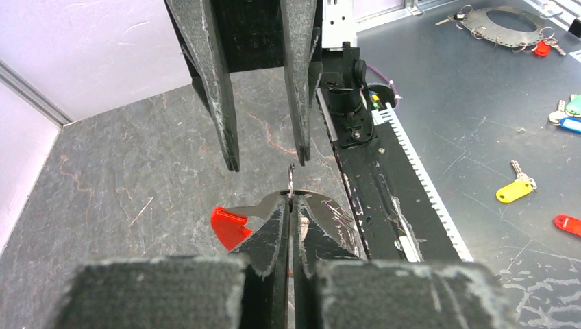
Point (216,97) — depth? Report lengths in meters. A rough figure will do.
0.13
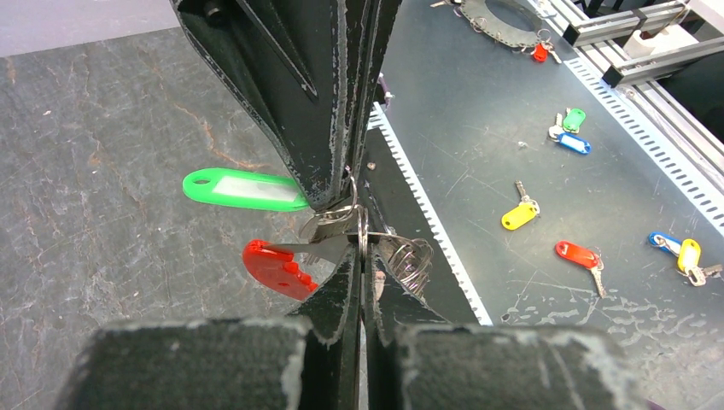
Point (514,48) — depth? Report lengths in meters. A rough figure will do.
0.63
